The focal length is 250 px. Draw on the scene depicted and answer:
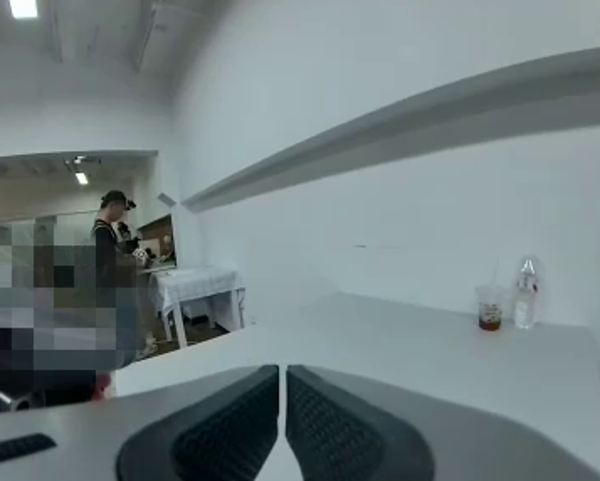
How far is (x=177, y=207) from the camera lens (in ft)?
8.874

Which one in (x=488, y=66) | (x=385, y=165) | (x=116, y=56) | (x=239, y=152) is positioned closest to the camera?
(x=488, y=66)

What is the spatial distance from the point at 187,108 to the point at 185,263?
1.718m

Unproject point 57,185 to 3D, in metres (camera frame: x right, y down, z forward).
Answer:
(-4.876, -1.135, 3.773)

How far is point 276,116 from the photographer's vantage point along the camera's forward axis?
3.911 feet

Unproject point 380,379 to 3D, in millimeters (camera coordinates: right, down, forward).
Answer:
(189, 318, 528)

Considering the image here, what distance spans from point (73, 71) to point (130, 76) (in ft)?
2.195

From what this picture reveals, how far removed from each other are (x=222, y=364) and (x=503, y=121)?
1088mm

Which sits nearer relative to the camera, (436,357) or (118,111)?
(436,357)

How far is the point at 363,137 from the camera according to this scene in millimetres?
1017

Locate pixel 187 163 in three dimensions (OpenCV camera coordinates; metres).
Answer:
(-1.116, -0.771, 2.314)

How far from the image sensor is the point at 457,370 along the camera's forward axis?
0.506 meters

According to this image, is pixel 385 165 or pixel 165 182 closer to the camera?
pixel 385 165

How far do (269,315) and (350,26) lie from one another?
1737mm

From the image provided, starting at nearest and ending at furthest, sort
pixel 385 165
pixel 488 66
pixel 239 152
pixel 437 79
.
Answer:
pixel 488 66 → pixel 437 79 → pixel 385 165 → pixel 239 152

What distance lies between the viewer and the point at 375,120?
88.7 cm

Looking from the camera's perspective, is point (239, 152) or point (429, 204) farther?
point (239, 152)

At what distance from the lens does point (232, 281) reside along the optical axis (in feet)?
6.691

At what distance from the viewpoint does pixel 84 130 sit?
78.80 inches

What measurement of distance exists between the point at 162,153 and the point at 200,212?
86.2 centimetres

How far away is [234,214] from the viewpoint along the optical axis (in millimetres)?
1992

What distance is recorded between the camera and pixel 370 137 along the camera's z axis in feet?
3.250

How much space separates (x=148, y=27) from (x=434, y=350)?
309.7cm
